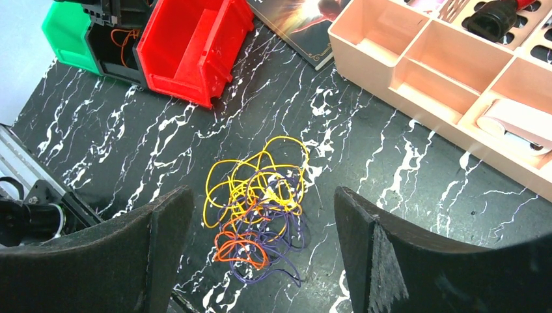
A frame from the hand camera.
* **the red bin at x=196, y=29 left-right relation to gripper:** left
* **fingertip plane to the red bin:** 39.3 cm
